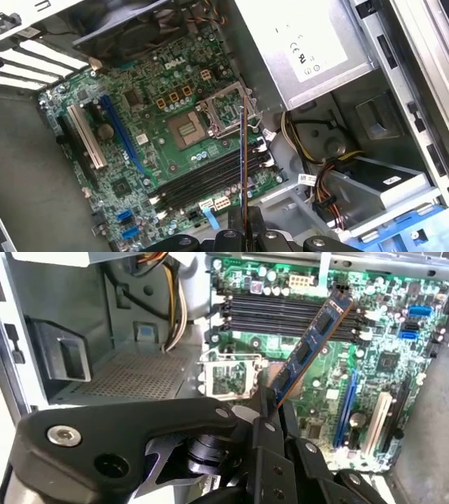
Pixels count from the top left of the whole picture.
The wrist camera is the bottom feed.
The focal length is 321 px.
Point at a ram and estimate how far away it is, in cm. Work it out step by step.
Position in the image: (316, 334)
Opposite edges: (275, 392), (344, 296)
Apparent size = √((344 - 275)² + (392 - 296)²) = 118 px
Real size ≈ 5.4 cm
Depth = focal length · real size / apparent size = 321 · 5.4 / 118 = 14.7 cm
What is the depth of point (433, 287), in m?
0.31
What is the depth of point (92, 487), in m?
0.06
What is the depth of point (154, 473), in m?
0.09
